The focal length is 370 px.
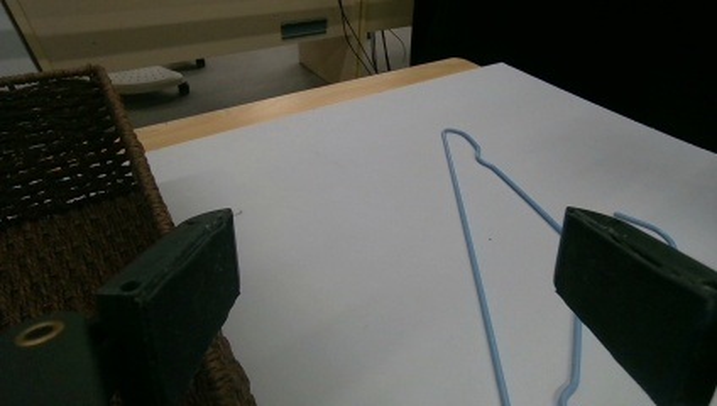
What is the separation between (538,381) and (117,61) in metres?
1.468

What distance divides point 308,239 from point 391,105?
0.276 m

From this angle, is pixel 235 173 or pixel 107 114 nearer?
pixel 107 114

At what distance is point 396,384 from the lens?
0.765 ft

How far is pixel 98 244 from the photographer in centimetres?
29.5

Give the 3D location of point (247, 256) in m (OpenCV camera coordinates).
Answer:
(-0.092, 0.044, 0.304)

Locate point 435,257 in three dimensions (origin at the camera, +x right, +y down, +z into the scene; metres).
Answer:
(0.066, 0.047, 0.315)

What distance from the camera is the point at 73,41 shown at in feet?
3.689

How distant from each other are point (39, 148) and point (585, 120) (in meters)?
0.628

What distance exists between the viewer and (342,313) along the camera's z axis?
269 mm

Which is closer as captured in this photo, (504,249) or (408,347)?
(408,347)

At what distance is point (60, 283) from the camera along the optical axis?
0.873ft

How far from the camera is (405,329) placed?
0.263 m

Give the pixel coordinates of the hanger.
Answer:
(462, 212)

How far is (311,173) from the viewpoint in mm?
394

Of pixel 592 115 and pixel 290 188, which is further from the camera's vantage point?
pixel 592 115

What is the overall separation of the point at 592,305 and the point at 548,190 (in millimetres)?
351

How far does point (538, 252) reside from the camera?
327mm
